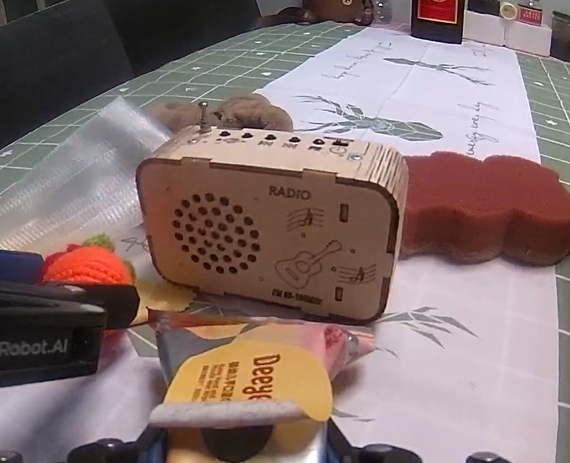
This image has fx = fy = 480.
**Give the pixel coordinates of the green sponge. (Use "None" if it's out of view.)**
None

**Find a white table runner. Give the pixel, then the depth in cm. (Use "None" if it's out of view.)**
(443,85), 55.5 cm

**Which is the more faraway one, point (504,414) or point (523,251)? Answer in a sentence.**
Point (523,251) is the more distant one.

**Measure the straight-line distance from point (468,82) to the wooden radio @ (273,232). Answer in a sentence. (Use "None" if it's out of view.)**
They're about 48.1 cm apart.

